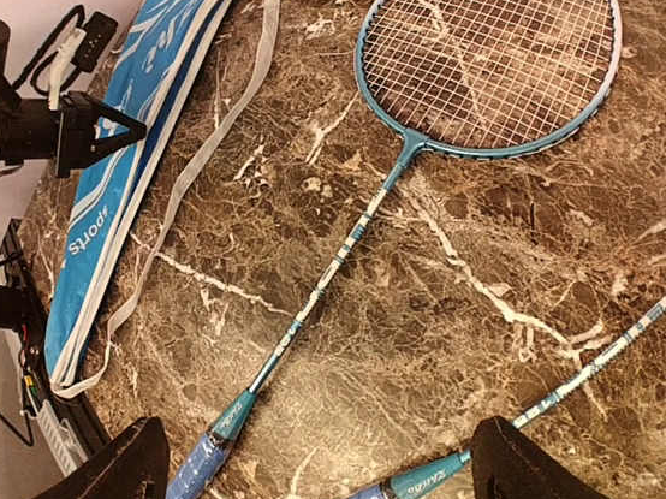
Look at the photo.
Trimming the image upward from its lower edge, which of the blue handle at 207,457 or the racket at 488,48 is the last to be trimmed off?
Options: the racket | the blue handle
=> the racket
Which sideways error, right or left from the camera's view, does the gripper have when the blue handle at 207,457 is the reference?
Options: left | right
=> right
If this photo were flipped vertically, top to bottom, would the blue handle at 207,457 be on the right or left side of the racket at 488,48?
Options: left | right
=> left
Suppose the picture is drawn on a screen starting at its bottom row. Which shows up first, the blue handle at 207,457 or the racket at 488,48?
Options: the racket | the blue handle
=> the blue handle
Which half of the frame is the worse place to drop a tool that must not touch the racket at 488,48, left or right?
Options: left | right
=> right
